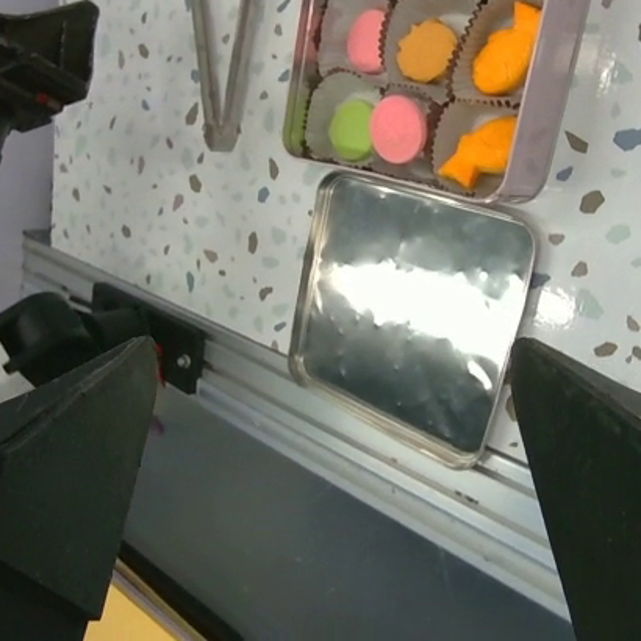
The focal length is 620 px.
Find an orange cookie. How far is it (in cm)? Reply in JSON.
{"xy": [427, 49], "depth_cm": 40.5}
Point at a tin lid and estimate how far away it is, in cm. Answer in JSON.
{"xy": [416, 275], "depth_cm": 45.3}
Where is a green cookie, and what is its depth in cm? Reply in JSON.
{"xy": [350, 119], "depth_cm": 45.9}
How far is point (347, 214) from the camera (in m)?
0.49
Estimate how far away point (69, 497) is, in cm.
10.2
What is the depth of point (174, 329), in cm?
63.0
